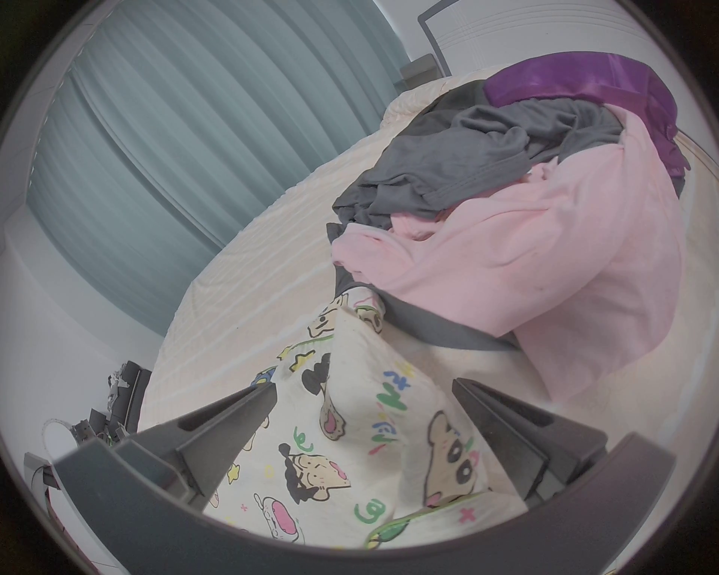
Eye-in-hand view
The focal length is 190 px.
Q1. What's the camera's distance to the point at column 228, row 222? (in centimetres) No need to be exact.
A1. 113

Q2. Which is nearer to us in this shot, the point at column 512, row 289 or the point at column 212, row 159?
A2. point at column 512, row 289

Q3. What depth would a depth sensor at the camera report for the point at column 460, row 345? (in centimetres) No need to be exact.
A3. 12

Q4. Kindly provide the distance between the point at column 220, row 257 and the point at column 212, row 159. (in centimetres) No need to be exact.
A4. 65

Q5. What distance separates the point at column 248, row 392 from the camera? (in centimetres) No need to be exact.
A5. 7

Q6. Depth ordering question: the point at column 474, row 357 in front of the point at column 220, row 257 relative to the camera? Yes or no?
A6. Yes

